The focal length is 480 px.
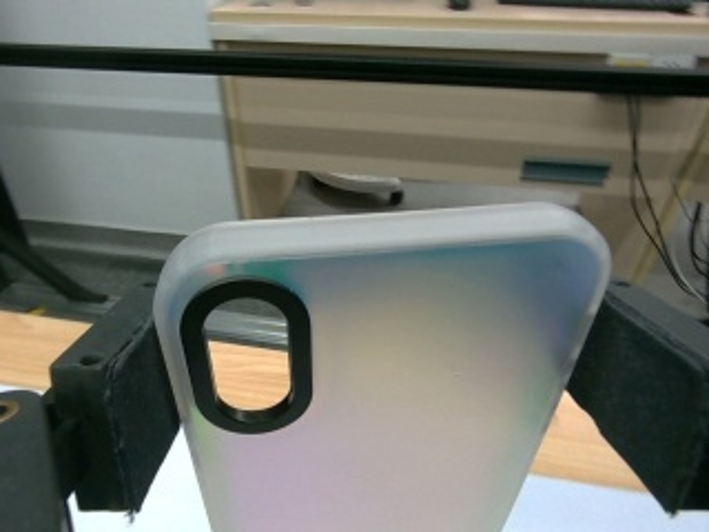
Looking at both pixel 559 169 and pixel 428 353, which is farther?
pixel 559 169

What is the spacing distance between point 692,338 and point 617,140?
4.337 ft

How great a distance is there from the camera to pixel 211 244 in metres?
0.066

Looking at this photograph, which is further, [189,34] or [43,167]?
[43,167]

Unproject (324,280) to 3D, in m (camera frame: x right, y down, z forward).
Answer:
(-0.004, 0.002, 0.069)

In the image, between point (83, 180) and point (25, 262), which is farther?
point (83, 180)

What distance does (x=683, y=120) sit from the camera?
1.151 m

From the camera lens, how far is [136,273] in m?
1.544

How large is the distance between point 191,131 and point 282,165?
0.273m

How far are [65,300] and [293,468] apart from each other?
1614mm

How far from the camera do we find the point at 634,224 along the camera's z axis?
1.432 m

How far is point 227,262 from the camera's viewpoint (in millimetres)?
65

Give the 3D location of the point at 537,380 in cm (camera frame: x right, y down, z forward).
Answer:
(3.2, 2.0, 8.6)

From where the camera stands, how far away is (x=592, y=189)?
4.242ft

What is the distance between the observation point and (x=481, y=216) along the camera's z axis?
0.071m

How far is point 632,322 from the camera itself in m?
0.078

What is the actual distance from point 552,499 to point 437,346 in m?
0.296
